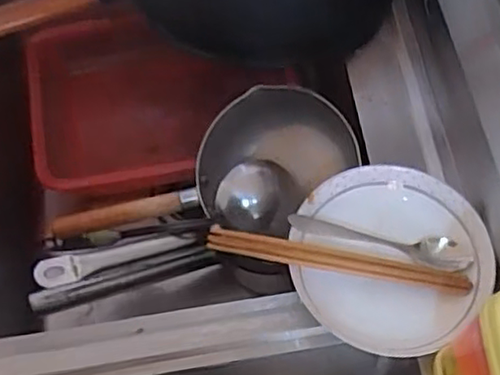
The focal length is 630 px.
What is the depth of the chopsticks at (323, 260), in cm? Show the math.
Opposite edges: (207, 238), (473, 283)
True size: about 24.2 cm
Size in the image = sqrt((473 - 207)^2 + (283 - 238)^2) = 270 px
Distance from the camera = focal length * true size / size in the image = 630 * 24.2 / 270 = 56.5 cm
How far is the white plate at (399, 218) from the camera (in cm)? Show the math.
Opposite edges: (289, 269), (496, 268)
True size: about 19.4 cm
Size in the image = sqrt((496 - 289)^2 + (269 - 268)^2) = 207 px
Distance from the camera = focal length * true size / size in the image = 630 * 19.4 / 207 = 59.0 cm
